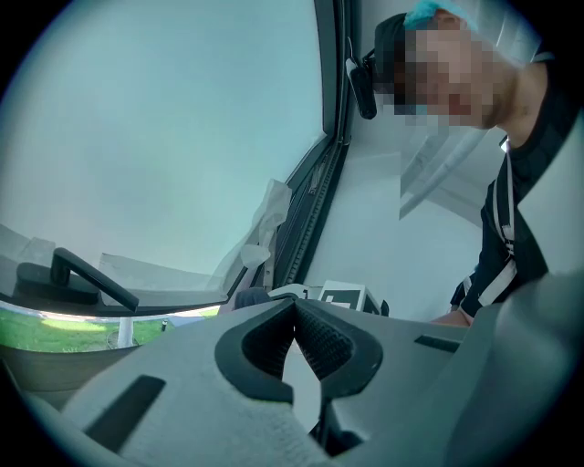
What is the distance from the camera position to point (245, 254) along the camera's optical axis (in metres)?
0.385

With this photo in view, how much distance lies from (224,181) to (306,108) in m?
0.371

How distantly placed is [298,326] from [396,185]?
63.5 centimetres

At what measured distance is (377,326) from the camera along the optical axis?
61 mm

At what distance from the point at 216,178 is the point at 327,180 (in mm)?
370

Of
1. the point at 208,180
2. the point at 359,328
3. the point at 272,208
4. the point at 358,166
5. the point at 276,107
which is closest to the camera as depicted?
the point at 359,328

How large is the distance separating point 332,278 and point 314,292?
0.829ft

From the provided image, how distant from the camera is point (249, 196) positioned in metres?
0.353

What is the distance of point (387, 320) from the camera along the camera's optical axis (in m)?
0.063

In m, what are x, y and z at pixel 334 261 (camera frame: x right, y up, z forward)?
(0.136, -0.094, 0.429)

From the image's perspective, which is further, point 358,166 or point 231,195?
point 358,166

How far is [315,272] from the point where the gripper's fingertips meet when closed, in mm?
334

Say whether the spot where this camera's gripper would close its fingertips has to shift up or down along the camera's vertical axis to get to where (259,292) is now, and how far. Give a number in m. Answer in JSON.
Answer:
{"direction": "down", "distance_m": 0.048}

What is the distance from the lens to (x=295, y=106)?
323 mm

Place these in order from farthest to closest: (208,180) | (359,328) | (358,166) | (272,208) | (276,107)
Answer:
(358,166), (272,208), (276,107), (208,180), (359,328)

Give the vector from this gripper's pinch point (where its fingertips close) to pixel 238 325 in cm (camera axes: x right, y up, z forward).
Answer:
(-3.8, 0.1, -4.4)

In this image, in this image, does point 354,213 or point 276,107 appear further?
point 354,213

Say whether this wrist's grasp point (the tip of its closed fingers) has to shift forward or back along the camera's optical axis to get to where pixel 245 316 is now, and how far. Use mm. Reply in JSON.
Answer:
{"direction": "back", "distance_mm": 34}

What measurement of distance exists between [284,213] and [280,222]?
2.7 centimetres

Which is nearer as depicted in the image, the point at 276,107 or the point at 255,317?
the point at 255,317

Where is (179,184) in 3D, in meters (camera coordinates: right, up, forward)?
(-0.186, 0.079, 0.184)

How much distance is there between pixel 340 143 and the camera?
1.710 feet

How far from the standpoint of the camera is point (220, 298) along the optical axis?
355 mm

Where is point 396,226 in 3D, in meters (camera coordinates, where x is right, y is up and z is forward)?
(0.373, 0.020, 0.427)

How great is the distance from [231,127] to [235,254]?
1.067 ft

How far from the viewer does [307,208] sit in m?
0.465

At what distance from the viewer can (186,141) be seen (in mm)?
160
